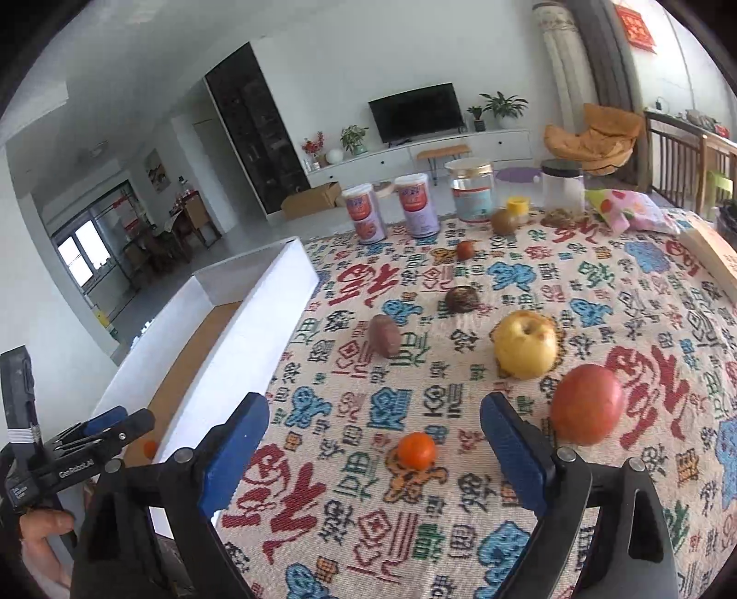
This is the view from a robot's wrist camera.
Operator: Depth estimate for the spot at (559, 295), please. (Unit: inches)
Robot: Roughly 11.9 in.
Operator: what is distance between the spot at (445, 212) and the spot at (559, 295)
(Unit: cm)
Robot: Roughly 35.5 cm.
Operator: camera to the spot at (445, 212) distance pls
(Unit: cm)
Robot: Roughly 58.3 cm.
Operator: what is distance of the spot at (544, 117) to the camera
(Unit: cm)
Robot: Roughly 182.6 cm.
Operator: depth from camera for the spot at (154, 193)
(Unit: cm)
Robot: Roughly 351.5 cm.
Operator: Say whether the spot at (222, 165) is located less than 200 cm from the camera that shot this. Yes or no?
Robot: No.
